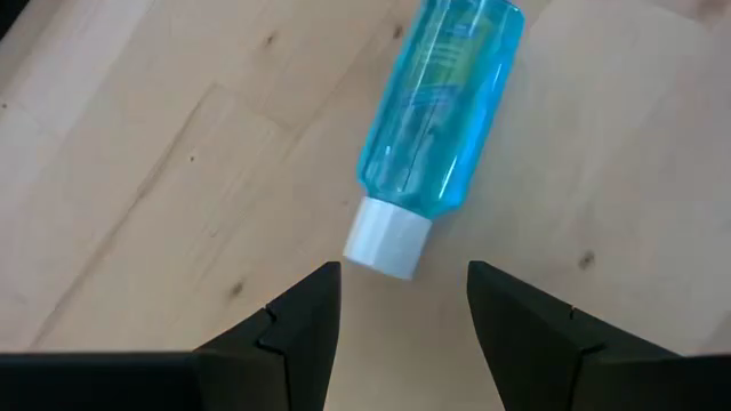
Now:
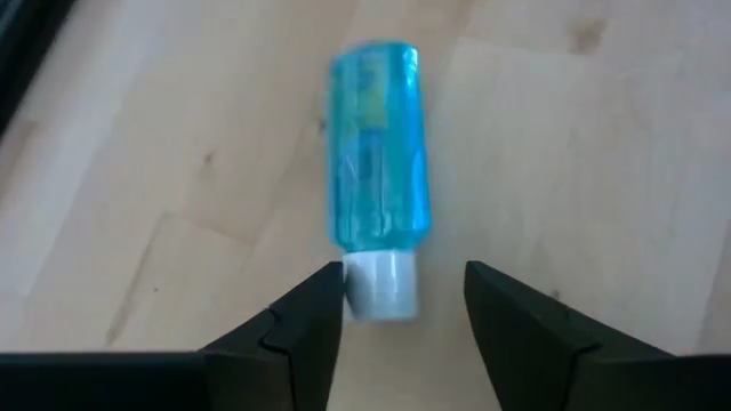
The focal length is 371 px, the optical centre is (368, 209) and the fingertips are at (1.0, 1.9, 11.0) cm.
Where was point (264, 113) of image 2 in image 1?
[338, 6]
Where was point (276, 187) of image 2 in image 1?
[333, 87]
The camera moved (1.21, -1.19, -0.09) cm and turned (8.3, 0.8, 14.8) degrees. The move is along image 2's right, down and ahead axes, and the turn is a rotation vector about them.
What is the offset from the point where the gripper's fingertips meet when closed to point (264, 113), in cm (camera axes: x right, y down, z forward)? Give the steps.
Match in image 1: (338, 6)
Lens distortion: small
Corrected for the turn = (338, 6) rotated by (-8.3, -0.8, -14.8) degrees = (294, 84)
Shift in x = 294 - 264 = 30 px
Pixels from centre = 294 - 368 = -74 px
Depth = (focal length × move right - pixels from centre × move ahead) / shift = (371 × 1.21 - (-74) × (-0.09)) / 30 = (448.91 - 6.66) / 30 = 442.25 / 30 = 14.7 cm
Right of the camera = (x - centre x) × depth / focal length = (264 - 368) × 14.7 / 371 = -4.1 cm
Down from the camera = (y - centre y) × depth / focal length = (113 - 209) × 14.7 / 371 = -3.8 cm
Offset = (right, down, depth) - fingertips = (-4.1, -3.8, 14.7) - (1.0, 1.9, 11.0) = (-5.1, -5.7, 3.7) cm
Between the fingers? no
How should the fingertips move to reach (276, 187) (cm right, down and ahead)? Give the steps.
Match in image 1: (333, 87)
Lens distortion: small
Corrected for the turn = (333, 87) rotated by (-8.3, -0.8, -14.8) degrees = (307, 157)
Shift in x = 307 - 276 = 31 px
Pixels from centre = 307 - 368 = -61 px
Depth = (focal length × move right - pixels from centre × move ahead) / shift = (371 × 1.21 - (-61) × (-0.09)) / 31 = (448.91 - 5.49) / 31 = 443.42 / 31 = 14.3 cm
Right of the camera = (x - centre x) × depth / focal length = (276 - 368) × 14.3 / 371 = -3.5 cm
Down from the camera = (y - centre y) × depth / focal length = (187 - 209) × 14.3 / 371 = -0.8 cm
Offset = (right, down, depth) - fingertips = (-3.5, -0.8, 14.3) - (1.0, 1.9, 11.0) = (-4.5, -2.7, 3.3) cm
Between the fingers? no
